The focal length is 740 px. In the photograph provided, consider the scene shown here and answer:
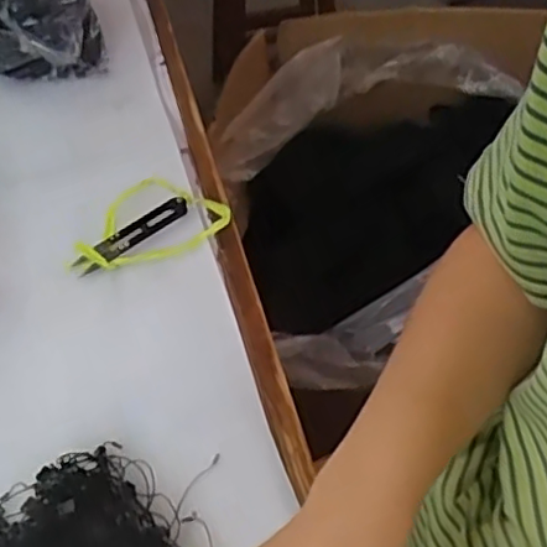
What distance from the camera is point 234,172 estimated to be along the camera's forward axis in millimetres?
901

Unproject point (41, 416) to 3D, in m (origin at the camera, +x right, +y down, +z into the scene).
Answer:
(-0.152, 0.094, 0.479)

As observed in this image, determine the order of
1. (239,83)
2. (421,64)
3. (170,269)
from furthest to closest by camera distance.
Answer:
(421,64) > (239,83) > (170,269)

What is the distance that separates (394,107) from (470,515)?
877 millimetres

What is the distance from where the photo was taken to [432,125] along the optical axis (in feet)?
3.876

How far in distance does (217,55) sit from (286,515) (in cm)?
170.6

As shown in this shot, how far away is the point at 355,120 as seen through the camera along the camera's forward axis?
1.185 meters

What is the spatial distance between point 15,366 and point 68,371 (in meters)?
0.036

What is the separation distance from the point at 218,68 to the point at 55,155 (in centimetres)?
140.7

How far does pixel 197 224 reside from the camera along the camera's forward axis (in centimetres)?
58.8

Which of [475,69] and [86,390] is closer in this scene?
[86,390]

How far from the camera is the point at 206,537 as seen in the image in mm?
434

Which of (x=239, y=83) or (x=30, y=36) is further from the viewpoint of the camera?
(x=239, y=83)

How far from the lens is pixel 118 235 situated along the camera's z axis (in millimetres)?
579

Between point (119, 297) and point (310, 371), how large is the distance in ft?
0.672

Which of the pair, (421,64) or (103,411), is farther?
(421,64)

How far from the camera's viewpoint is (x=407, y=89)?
3.817ft

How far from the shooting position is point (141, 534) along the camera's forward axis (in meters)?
0.413

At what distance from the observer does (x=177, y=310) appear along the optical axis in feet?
1.785

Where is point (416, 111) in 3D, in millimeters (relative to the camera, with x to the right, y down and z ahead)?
(223, -254, 1171)

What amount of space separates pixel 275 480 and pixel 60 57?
0.450 metres

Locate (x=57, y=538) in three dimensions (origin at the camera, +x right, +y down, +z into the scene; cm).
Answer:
(-11.6, 14.2, 39.3)

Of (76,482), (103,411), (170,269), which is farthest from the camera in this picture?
(170,269)
